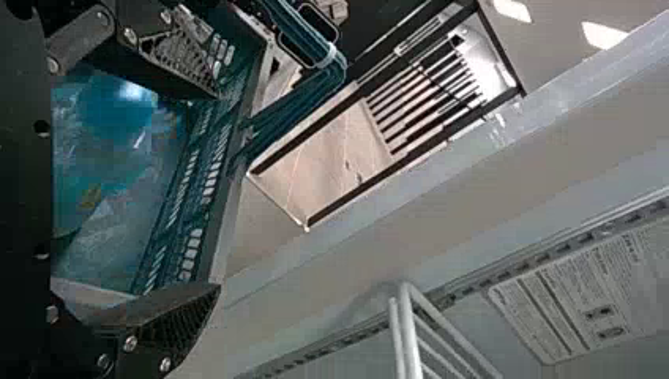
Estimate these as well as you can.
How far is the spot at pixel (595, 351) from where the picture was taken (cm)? 30.2 cm
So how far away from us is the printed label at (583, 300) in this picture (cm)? 26.3 cm
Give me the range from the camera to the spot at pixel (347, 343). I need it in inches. 11.9 in
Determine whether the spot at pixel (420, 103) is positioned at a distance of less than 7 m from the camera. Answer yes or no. Yes
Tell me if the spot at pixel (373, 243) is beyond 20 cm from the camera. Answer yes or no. Yes
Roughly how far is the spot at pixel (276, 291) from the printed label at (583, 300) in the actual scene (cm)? 23.9 cm
